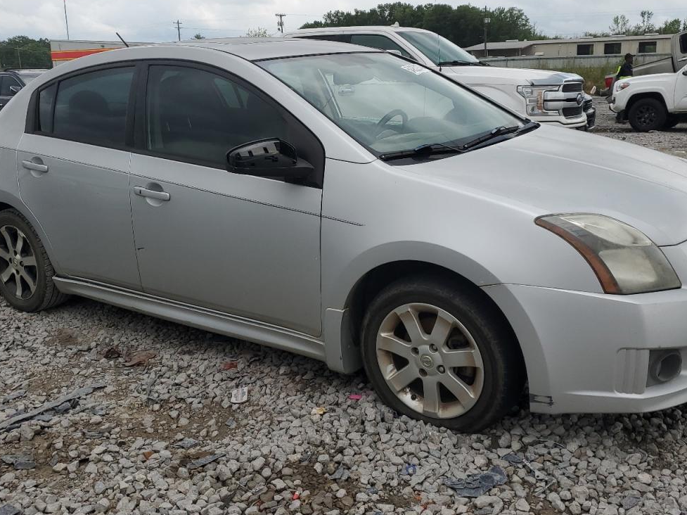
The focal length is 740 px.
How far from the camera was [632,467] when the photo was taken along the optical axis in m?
2.98

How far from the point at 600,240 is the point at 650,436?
953 millimetres

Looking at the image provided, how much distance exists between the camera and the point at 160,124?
399cm

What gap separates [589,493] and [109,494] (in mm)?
1892

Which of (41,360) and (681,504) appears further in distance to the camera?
(41,360)

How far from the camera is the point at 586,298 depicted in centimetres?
279

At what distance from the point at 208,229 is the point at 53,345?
1.56m

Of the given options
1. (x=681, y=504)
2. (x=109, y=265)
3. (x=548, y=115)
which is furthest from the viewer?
(x=548, y=115)

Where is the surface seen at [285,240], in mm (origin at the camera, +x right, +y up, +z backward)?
(-271, 77, -3457)

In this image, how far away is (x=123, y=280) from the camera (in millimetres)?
4259

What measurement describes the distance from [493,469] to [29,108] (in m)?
3.56

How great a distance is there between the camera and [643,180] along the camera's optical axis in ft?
11.0

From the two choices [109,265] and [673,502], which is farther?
[109,265]

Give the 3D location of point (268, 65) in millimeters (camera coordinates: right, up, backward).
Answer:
(-378, 976, -3768)

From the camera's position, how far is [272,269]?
11.6 ft

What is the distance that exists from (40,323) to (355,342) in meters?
2.47

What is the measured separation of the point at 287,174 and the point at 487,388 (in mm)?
1275

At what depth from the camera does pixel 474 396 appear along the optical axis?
3.13m

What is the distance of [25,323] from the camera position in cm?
492

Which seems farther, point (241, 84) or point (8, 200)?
point (8, 200)

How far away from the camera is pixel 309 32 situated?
11.1 metres

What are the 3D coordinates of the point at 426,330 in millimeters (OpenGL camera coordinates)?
(359, -314, -3217)

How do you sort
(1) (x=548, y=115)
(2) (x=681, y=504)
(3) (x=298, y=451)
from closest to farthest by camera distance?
1. (2) (x=681, y=504)
2. (3) (x=298, y=451)
3. (1) (x=548, y=115)
